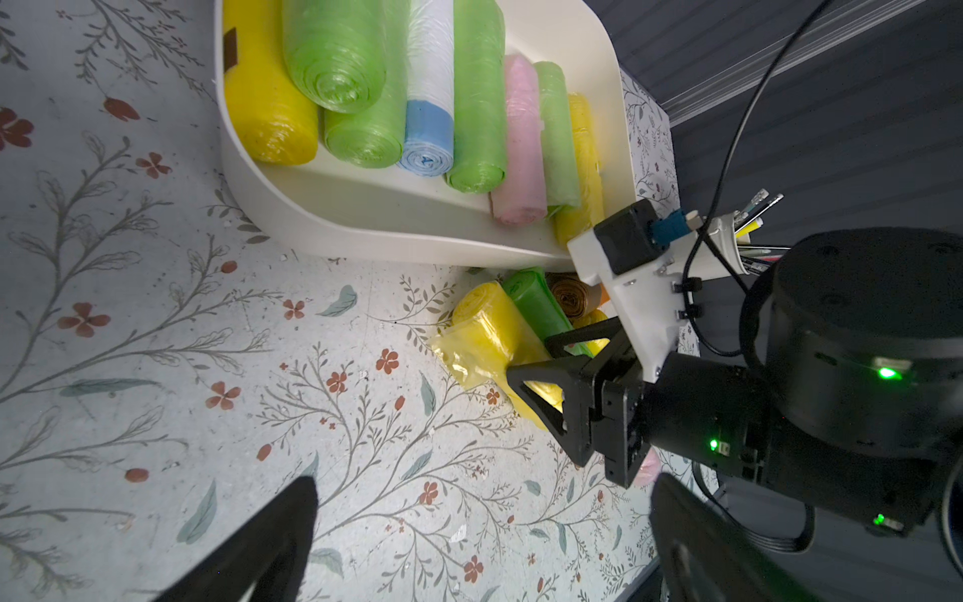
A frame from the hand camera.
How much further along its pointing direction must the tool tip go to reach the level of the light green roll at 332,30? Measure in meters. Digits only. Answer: 0.127
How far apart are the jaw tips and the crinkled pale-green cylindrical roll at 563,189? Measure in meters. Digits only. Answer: 0.282
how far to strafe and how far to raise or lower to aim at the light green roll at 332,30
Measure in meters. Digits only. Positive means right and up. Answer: -0.068, 0.122
